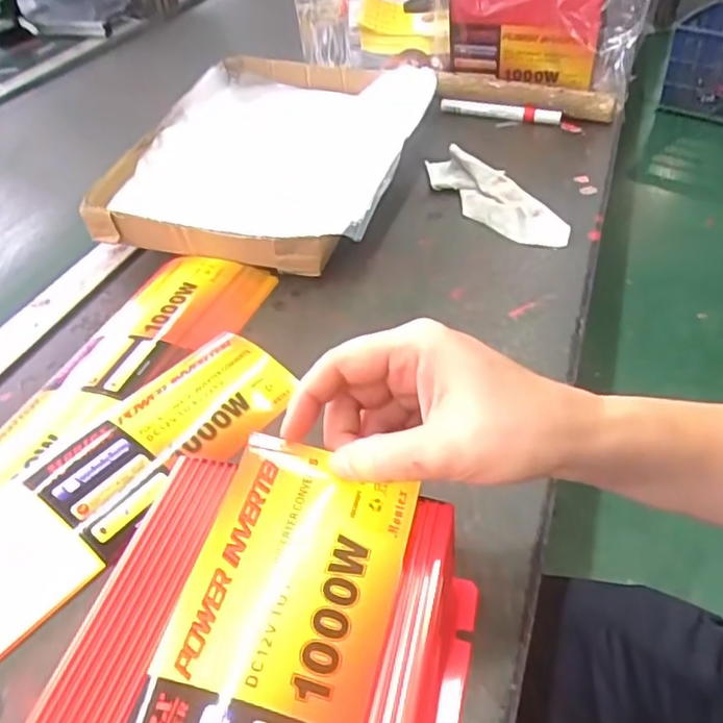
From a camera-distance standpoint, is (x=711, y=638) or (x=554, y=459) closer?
(x=554, y=459)

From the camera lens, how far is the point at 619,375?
135.4 cm

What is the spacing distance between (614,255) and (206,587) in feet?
5.139

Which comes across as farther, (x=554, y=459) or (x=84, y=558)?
(x=84, y=558)

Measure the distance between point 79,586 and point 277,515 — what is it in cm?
14.4

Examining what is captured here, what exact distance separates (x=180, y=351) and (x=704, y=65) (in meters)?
2.323

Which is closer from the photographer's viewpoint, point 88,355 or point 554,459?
point 554,459

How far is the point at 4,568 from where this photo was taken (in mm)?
346

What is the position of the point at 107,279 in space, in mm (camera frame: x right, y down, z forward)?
(-216, -70, 550)

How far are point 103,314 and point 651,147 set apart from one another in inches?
86.77

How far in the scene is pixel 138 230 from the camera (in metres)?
0.541

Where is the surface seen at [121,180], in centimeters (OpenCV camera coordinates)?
(-22.1, -16.6, 59.4)

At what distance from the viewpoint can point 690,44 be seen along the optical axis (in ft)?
6.897

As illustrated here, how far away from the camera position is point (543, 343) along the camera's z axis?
0.466m

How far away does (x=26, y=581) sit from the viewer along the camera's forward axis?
0.343 metres

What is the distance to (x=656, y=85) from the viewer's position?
7.095 feet

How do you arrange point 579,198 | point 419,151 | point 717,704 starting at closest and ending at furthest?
point 717,704, point 579,198, point 419,151

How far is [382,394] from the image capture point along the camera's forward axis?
0.304 metres

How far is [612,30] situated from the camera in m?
0.658

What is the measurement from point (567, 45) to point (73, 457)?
0.638 m

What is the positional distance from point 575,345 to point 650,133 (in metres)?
2.060

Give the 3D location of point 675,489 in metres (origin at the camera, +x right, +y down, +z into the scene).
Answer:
(0.146, 0.059, 0.300)

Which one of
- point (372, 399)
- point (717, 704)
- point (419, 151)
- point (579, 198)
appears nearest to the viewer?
point (372, 399)
